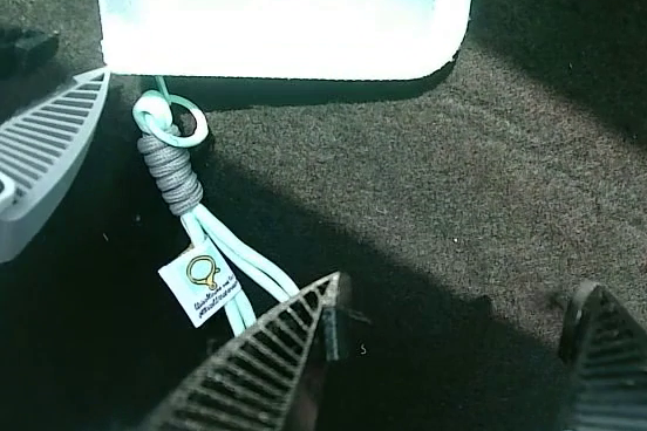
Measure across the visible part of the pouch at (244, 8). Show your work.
Actual span: about 13.8 cm
Opposite edges: (100, 8), (469, 8)
Span in pixels = 469 - 100 = 369 px
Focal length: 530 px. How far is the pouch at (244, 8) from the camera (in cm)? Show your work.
Depth = focal length * actual span / span in pixels = 530 * 13.8 / 369 = 19.8 cm
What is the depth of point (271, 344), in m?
0.106
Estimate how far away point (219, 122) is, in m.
0.217
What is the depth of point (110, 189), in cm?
22.5
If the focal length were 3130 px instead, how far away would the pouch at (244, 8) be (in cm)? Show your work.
Depth = focal length * actual span / span in pixels = 3130 * 13.8 / 369 = 117.1 cm
